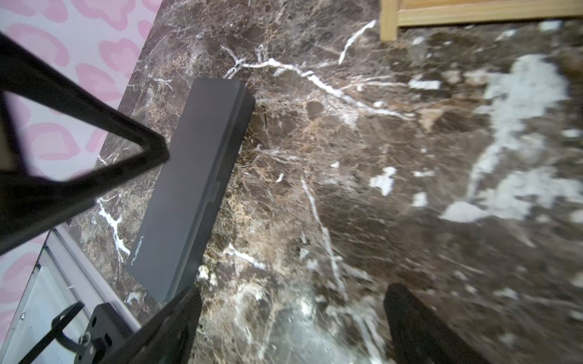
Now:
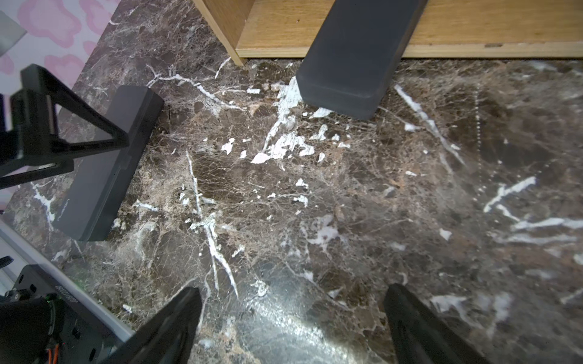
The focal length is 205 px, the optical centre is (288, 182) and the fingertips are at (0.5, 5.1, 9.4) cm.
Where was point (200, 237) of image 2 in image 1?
[348, 334]
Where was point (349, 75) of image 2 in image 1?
out of view
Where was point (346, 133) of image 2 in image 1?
out of view
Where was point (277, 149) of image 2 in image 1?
[505, 199]
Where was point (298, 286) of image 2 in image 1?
out of view
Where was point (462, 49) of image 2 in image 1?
out of view
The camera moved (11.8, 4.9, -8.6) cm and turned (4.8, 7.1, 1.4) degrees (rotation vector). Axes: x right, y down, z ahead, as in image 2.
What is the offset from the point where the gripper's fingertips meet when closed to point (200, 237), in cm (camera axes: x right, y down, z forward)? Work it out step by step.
In image 1: (348, 334)
Lens distortion: small
Without the rotation = (348, 334) rotated by (-4.8, -7.1, -1.4) degrees = (328, 356)
Parallax in x = 328 - 200 = 128 px
Pixels from centre = 328 - 288 = 40 px
Depth = (focal length · move right - pixels from centre · move ahead) / parallax = (205 · 11.8 - 40 · (-8.6)) / 128 = (2419 - (-344)) / 128 = 2763 / 128 = 21.6 cm
Right of the camera ≈ -9.3 cm
Down from the camera ≈ 5.4 cm
Offset = (right, down, depth) - fingertips = (-9.3, 5.4, 21.6) - (0.5, 5.1, 9.4) = (-9.8, 0.3, 12.2) cm
Between the fingers? no
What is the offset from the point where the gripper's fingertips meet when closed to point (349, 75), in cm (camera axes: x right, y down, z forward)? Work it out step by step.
In image 1: out of view, so can't triangulate
Depth ≈ 15.4 cm
Right of the camera ≈ 4.6 cm
Down from the camera ≈ -7.5 cm
Offset = (right, down, depth) - fingertips = (4.6, -7.5, 15.4) - (0.5, 5.1, 9.4) = (4.1, -12.6, 6.0) cm
Between the fingers? no
